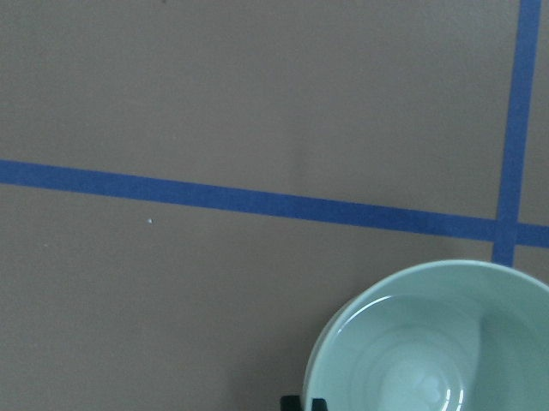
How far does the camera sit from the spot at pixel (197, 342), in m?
0.172

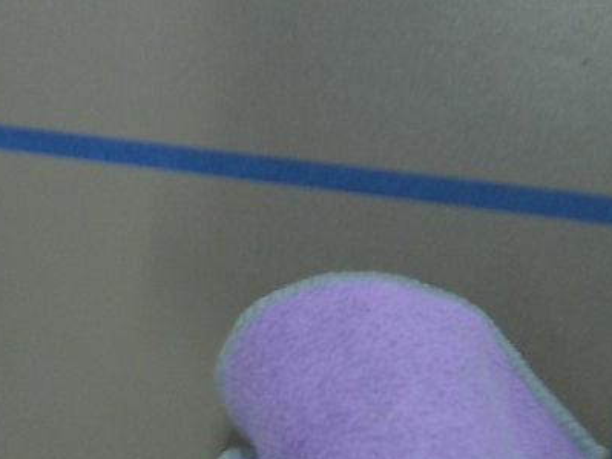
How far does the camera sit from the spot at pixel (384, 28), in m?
0.273

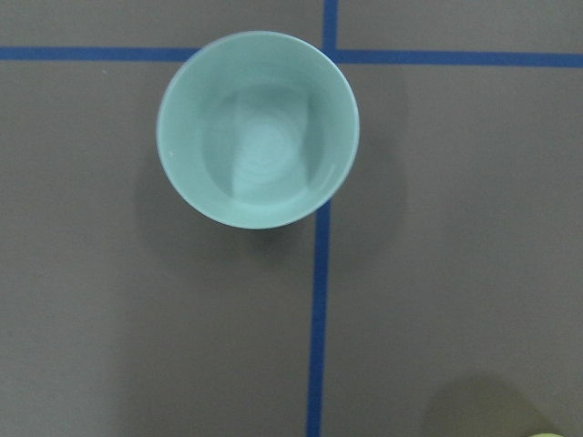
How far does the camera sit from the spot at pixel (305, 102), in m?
0.261

